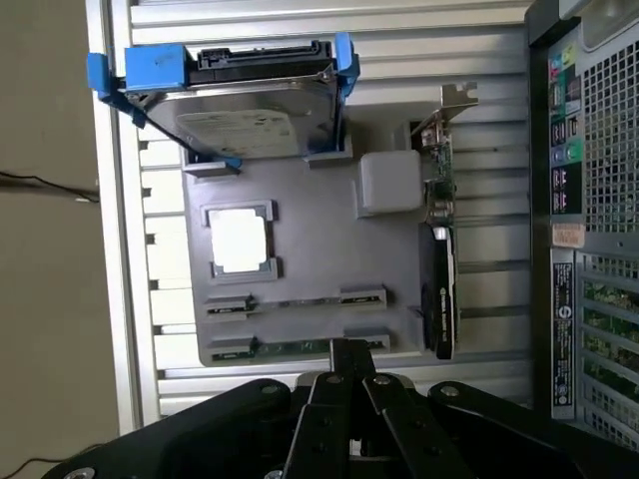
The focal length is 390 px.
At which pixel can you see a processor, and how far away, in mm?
(241, 240), 314 mm

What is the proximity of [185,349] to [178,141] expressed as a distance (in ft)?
0.60

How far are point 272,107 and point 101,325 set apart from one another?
125.0 cm

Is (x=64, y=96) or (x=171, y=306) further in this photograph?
(x=64, y=96)

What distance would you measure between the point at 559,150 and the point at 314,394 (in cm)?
29.5

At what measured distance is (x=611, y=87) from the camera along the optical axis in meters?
0.24

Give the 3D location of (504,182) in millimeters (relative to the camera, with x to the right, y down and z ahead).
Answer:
(159, -53, 335)

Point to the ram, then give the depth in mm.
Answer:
[286,348], 320 mm

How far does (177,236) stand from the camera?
13.37 inches

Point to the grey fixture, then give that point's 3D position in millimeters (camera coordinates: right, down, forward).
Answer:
[300, 250], at (-16, 6, 328)

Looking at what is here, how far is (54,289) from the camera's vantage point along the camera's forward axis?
1221mm

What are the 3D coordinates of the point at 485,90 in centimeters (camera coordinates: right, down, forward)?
(14.2, -13.1, 33.2)

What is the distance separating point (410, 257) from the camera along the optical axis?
0.33 m

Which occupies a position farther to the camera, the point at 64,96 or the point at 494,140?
the point at 64,96

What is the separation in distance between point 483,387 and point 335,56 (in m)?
0.31

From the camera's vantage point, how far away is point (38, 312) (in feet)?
4.03

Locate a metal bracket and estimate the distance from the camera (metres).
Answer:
(457,97), 0.204 metres

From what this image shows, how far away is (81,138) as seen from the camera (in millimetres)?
1200

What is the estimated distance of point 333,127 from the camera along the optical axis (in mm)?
249

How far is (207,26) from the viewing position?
0.33m
